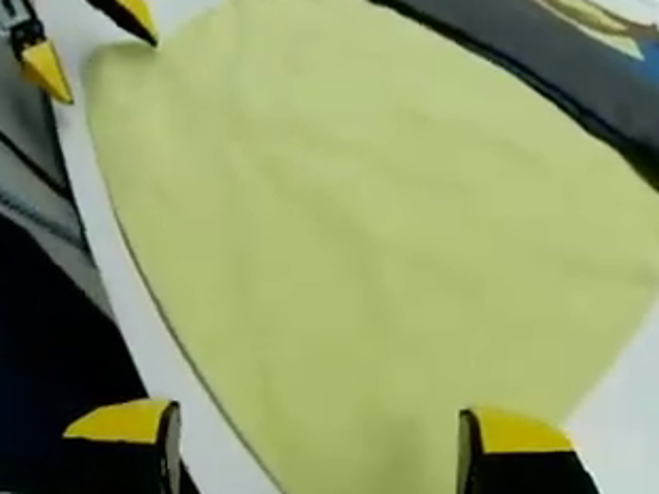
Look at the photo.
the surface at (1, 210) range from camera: 173 millimetres
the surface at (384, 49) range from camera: 274 millimetres
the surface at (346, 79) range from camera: 254 millimetres
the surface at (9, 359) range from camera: 180 millimetres
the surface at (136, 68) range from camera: 275 millimetres
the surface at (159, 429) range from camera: 89 millimetres
